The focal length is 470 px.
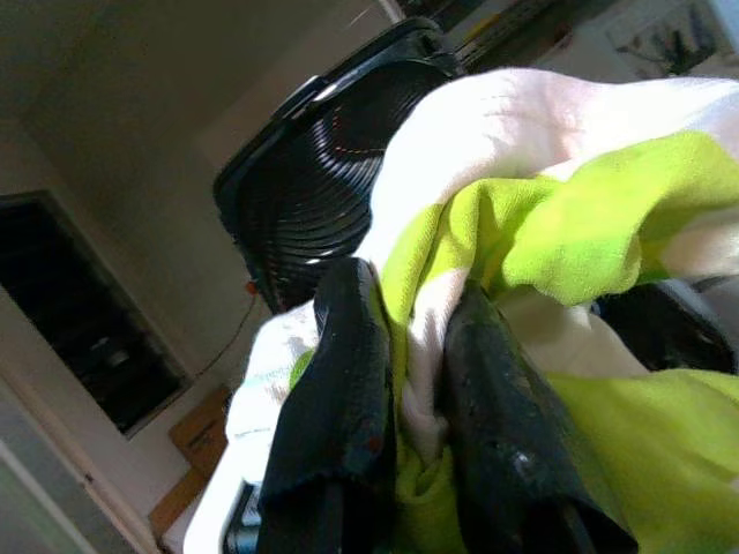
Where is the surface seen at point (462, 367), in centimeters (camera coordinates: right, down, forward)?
(1.3, 1.4, 6.7)

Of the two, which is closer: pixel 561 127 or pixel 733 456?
pixel 733 456

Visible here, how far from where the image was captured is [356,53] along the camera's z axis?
2.342ft

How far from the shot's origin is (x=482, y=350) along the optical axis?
2.66 inches

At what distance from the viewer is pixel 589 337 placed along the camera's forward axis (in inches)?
4.18

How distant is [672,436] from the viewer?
75 millimetres

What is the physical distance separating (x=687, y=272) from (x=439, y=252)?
0.058m

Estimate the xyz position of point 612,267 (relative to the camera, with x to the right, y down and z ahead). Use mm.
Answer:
(42, -1, 80)

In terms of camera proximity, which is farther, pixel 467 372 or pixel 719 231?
pixel 719 231

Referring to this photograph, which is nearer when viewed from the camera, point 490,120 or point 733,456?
point 733,456

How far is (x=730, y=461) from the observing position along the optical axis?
0.071m

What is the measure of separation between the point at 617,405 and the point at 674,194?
38mm

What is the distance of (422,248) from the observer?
0.080 m

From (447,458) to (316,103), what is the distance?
2.481 ft

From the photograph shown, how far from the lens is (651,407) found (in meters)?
0.080

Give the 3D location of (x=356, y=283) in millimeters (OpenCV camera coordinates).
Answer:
(-2, 2, 79)

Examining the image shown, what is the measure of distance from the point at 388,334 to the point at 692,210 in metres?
0.063

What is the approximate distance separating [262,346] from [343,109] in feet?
2.262

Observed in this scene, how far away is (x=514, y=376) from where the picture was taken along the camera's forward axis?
6.2 cm

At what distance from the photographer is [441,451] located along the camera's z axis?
68 mm

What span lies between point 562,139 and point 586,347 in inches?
1.89
